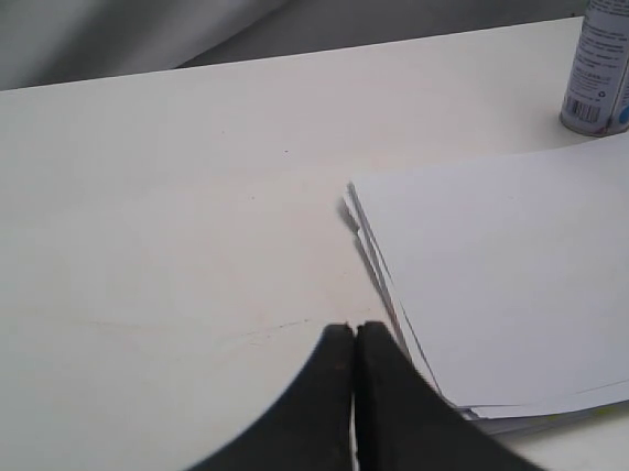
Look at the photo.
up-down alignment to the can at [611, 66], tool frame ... 48 millimetres up
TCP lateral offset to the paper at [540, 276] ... 118 millimetres right
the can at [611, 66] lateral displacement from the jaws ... 209 millimetres right
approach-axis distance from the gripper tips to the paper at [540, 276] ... 213 millimetres
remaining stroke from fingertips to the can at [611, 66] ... 363 millimetres
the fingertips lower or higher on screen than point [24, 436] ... higher
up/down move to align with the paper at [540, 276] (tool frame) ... 71 millimetres down
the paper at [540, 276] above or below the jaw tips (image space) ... above
